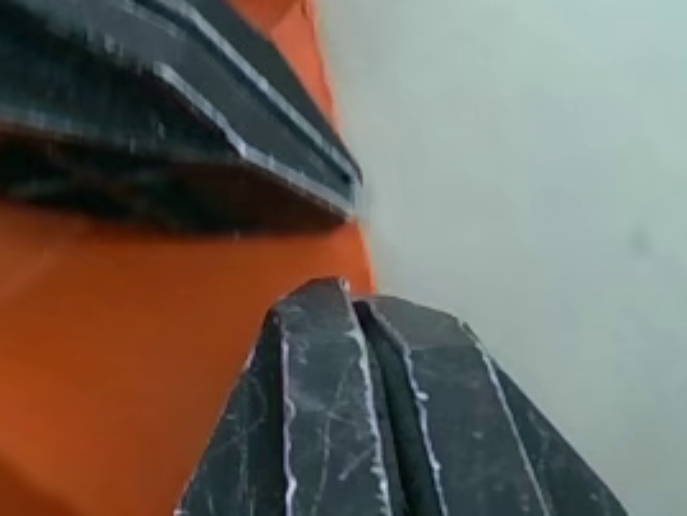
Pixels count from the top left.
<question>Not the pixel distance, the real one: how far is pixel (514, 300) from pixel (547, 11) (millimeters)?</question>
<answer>44 mm</answer>
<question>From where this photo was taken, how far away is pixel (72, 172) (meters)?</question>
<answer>0.098 m</answer>
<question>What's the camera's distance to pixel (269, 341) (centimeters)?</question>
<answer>8.6 cm</answer>
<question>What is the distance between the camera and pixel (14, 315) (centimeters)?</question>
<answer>10.5 cm</answer>
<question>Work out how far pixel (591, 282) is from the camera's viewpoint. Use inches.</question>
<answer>4.3 in</answer>
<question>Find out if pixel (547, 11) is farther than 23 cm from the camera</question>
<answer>no</answer>
